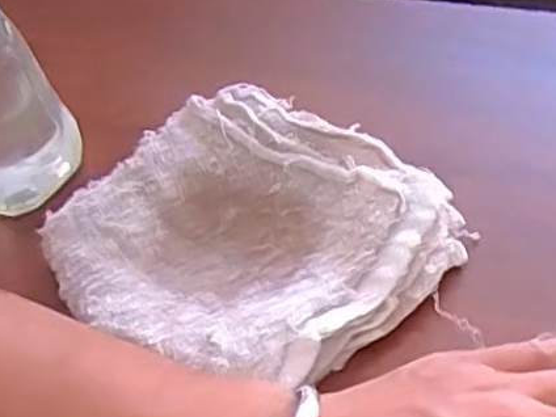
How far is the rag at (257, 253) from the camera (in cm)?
36.9
